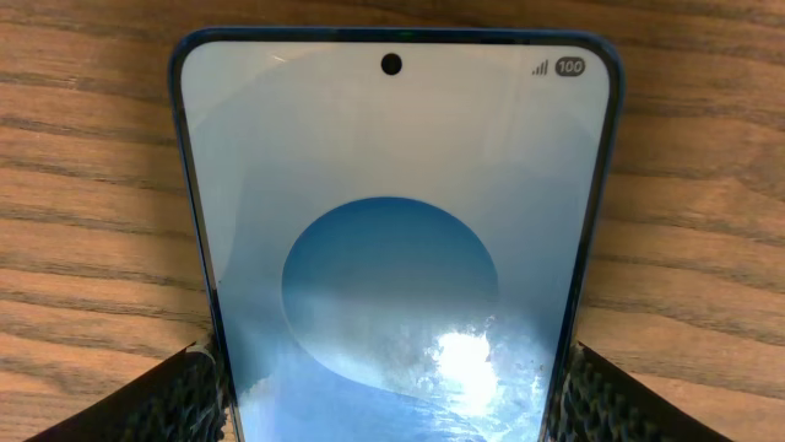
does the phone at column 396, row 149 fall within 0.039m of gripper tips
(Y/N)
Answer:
N
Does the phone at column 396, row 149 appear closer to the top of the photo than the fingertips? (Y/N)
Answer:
Y
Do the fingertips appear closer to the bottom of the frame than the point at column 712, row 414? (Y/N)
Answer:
N
